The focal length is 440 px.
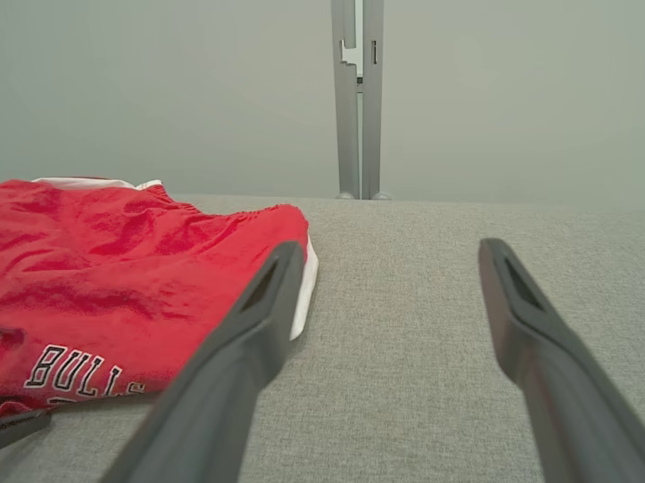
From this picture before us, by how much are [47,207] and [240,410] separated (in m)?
0.349

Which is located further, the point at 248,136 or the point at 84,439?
the point at 248,136

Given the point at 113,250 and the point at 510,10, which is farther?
the point at 510,10

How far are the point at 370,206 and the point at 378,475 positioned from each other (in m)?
0.298

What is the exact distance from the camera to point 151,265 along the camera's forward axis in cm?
29.3

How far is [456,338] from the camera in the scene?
28.6 centimetres

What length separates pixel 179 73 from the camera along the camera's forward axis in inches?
29.22

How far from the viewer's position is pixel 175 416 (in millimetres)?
69

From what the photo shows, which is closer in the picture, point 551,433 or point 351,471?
point 551,433

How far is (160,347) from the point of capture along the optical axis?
255 millimetres

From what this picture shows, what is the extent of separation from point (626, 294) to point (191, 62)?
2.276ft

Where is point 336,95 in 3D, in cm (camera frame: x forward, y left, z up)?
(71.5, -2.4, 24.0)

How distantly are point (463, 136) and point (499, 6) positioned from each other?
0.203 m

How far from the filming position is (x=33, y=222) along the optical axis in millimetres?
332

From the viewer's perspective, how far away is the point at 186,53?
72.3cm

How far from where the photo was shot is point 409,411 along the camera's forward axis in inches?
9.60

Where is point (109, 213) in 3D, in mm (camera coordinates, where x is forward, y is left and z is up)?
(368, 167, 23)
